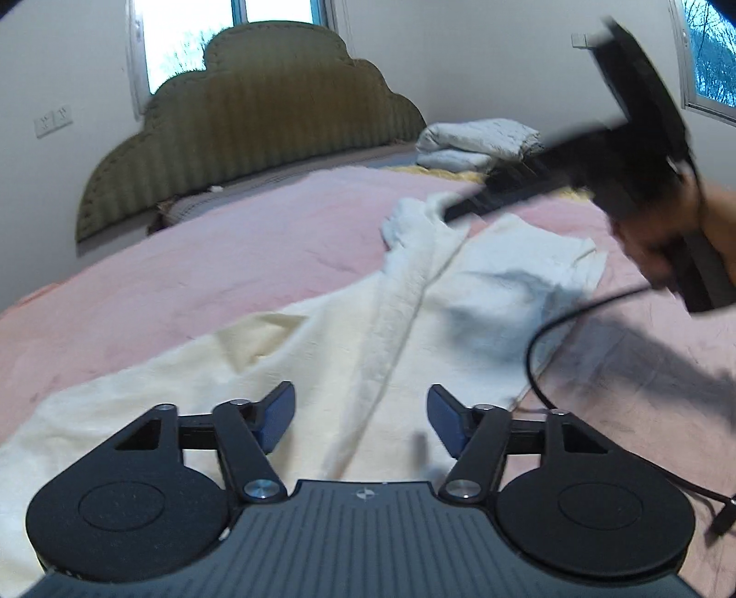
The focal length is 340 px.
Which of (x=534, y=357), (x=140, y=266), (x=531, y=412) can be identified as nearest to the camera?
(x=531, y=412)

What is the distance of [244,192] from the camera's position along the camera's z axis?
3.780 ft

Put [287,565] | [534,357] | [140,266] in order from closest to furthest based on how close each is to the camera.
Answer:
[287,565]
[534,357]
[140,266]

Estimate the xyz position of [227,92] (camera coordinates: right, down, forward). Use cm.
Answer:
(-59.9, -96.2, 120.9)

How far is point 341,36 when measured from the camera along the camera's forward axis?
1.492 m

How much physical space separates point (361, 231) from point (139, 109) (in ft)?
4.292

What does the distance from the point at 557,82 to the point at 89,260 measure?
2493mm

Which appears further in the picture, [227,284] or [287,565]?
[227,284]

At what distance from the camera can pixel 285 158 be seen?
1.533m

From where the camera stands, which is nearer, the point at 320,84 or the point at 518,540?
the point at 518,540

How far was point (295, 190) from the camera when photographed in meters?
0.723

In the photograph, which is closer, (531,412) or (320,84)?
(531,412)

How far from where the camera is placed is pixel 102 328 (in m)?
0.310

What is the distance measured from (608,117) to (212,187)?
1981 millimetres

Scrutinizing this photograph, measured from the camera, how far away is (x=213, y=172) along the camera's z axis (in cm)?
131.1

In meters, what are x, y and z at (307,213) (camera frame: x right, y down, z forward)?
(-0.095, -0.162, 0.552)

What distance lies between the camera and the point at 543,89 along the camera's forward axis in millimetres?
1491

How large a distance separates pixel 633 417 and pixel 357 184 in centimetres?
65.6

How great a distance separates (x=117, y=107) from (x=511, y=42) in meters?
2.110

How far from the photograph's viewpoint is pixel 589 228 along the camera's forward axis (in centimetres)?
38.6

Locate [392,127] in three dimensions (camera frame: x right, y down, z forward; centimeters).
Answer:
(17.3, -112.7, 190.4)

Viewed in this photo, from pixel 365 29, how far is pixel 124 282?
2.049 meters

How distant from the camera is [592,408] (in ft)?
0.559
